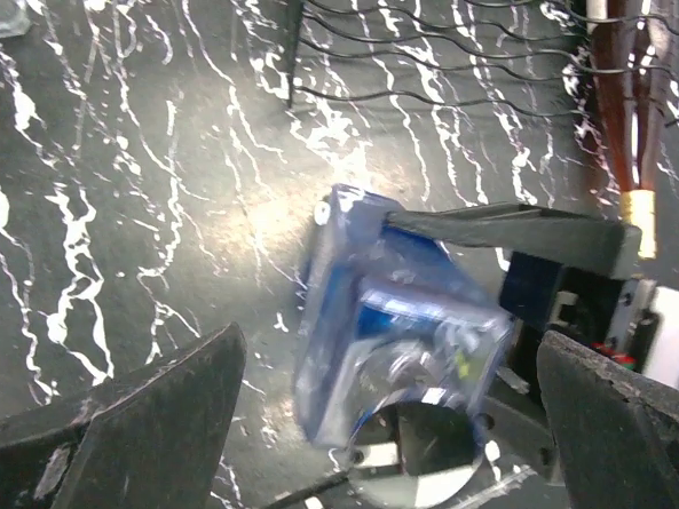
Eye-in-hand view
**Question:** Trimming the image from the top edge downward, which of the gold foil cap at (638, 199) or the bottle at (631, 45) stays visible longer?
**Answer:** the gold foil cap

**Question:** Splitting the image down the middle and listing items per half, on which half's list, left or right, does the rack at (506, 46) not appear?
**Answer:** left

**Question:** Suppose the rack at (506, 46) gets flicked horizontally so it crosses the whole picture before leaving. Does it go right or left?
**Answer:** left

